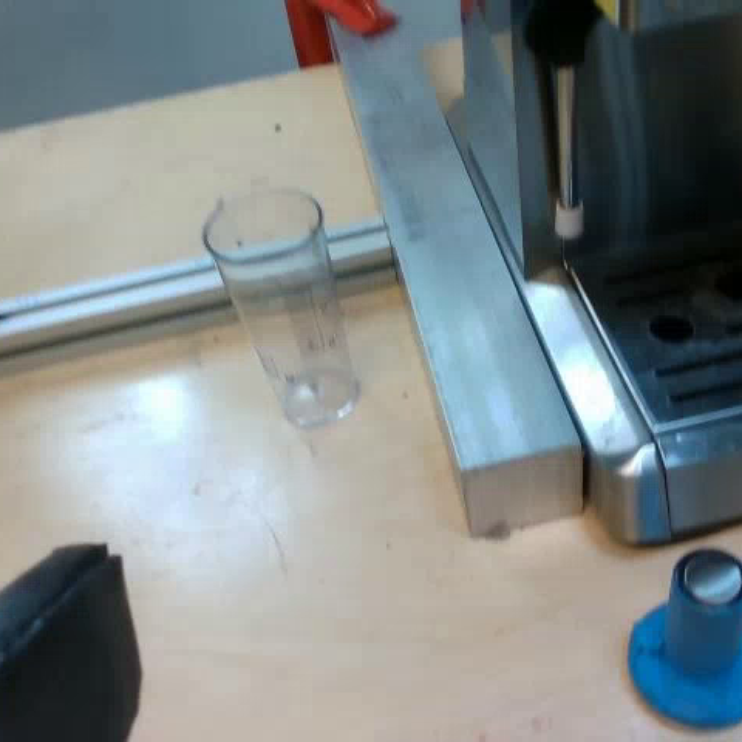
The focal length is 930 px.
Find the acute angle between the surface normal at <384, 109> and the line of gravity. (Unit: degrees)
1°

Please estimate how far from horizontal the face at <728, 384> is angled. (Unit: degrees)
1°

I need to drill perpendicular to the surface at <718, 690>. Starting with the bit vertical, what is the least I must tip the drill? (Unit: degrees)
39°

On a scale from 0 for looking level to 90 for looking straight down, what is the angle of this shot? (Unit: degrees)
44°

